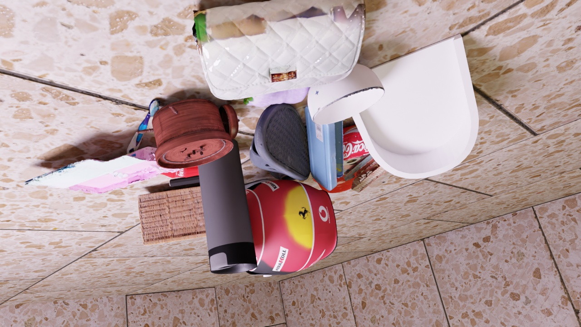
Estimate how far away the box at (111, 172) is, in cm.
74.4
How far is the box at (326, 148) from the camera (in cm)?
77.7
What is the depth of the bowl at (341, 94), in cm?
61.8
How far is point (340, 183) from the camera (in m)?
1.074
